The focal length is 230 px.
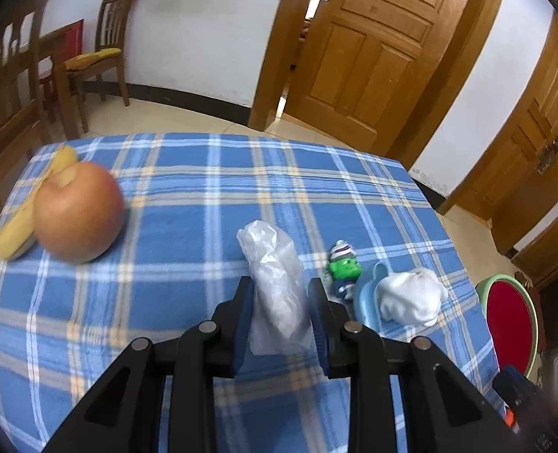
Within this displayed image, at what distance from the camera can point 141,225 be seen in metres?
0.16

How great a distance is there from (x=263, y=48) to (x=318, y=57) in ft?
1.37

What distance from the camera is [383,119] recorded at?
1215mm

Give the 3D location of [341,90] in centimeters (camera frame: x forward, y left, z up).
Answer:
(122.1, -38.9, 85.3)

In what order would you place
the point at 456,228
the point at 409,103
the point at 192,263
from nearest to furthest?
1. the point at 192,263
2. the point at 409,103
3. the point at 456,228

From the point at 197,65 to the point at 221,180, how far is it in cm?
129.9

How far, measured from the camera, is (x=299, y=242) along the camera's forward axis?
0.19m

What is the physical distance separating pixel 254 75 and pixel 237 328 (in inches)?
50.63

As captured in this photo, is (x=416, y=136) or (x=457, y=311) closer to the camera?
(x=457, y=311)

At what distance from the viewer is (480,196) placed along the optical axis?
131.4cm

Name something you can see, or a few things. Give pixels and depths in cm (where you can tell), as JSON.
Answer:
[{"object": "crumpled clear plastic bag", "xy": [266, 247]}, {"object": "apple", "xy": [78, 213]}, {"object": "blue plaid tablecloth", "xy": [197, 187], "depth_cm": 19.5}, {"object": "light-blue scoop", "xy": [367, 295], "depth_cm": 14.5}, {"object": "banana", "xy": [20, 220]}, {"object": "crumpled white cloth", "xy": [410, 295], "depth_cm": 12.9}]

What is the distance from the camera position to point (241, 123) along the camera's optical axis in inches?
50.76

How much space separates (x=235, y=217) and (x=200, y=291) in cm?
6.9

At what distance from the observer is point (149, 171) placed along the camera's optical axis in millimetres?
192

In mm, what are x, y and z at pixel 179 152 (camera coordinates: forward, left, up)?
(216, 104, 77)

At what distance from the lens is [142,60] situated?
1.03 m

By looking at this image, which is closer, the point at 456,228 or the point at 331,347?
the point at 331,347

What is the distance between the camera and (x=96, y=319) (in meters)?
0.11
